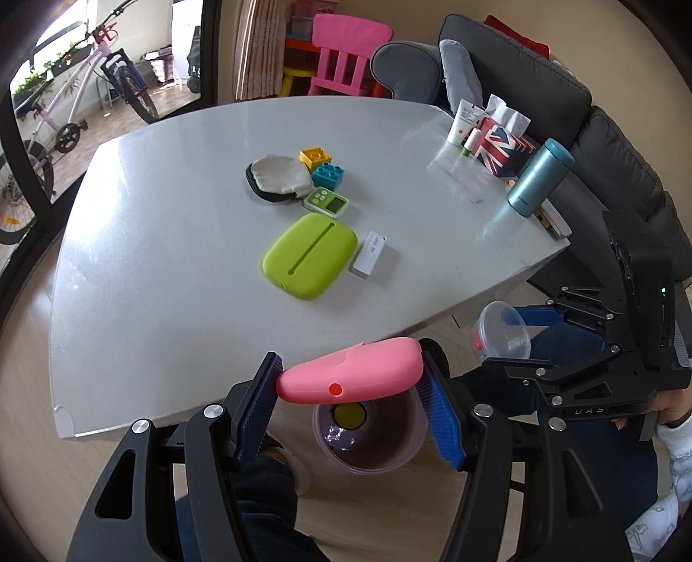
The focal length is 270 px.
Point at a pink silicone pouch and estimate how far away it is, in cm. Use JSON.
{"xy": [353, 376], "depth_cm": 10.3}
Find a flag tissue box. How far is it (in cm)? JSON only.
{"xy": [501, 146], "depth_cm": 42.0}
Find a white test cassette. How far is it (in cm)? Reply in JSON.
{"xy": [368, 253], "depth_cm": 27.3}
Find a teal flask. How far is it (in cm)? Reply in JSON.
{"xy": [540, 177], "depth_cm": 34.5}
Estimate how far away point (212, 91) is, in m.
1.040
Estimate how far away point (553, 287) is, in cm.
95.6
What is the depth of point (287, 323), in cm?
22.9
